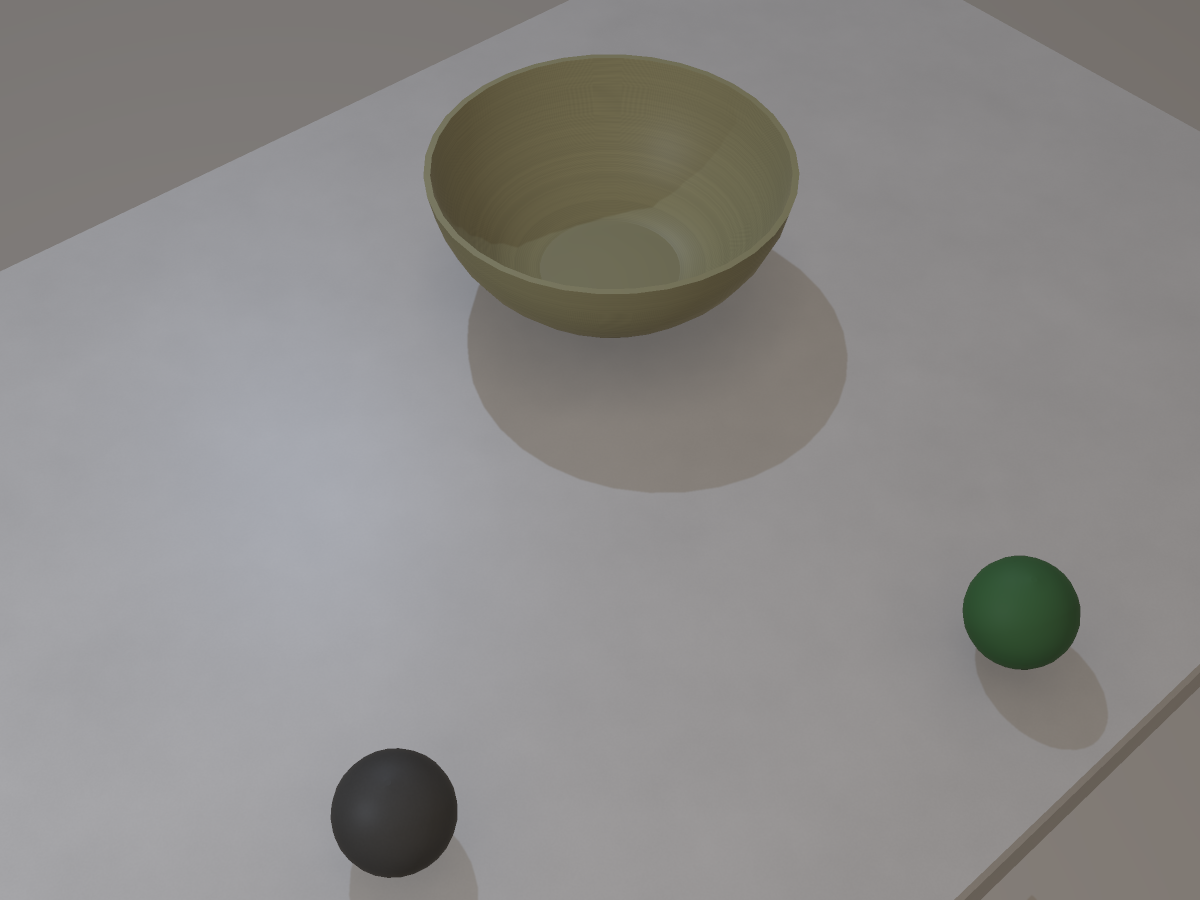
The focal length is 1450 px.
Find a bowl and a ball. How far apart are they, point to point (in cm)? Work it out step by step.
Bowl: at (611, 191), depth ≈ 72.4 cm
Ball: at (394, 812), depth ≈ 47.4 cm
Difference in the image plane ≈ 25.7 cm
Depth difference = 72.4 − 47.4 = 25.0 cm
Straight-line distance = √(difference in the image plane² + depth difference²) = √(25.7² + 25.0²) = 35.9 cm
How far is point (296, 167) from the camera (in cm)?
75.0
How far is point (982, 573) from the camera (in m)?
0.546
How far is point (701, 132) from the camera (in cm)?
70.7
